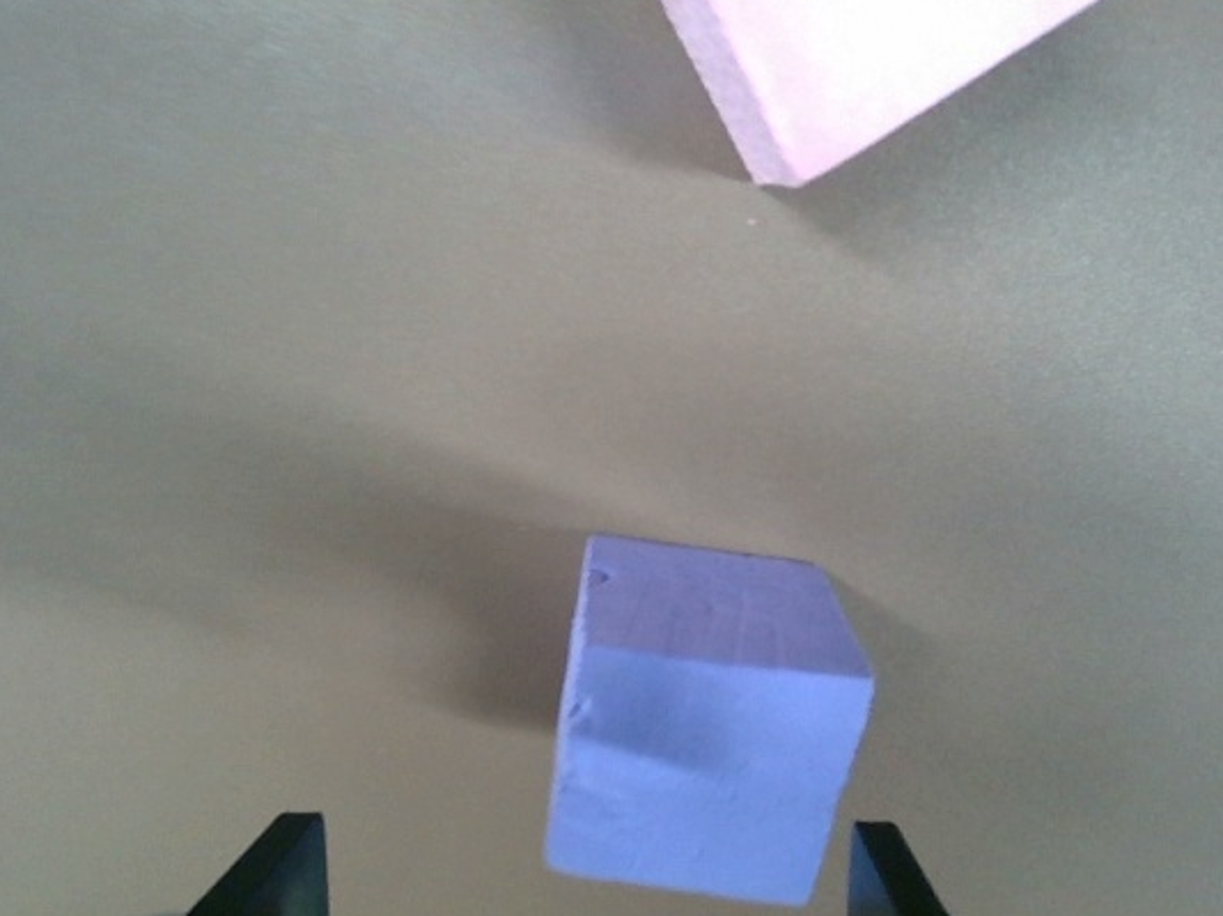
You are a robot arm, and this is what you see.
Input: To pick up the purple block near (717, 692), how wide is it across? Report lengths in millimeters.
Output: 58 mm.
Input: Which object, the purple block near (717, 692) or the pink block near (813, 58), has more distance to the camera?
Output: The purple block.
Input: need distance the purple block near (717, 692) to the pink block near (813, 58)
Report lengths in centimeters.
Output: 10.9 cm.
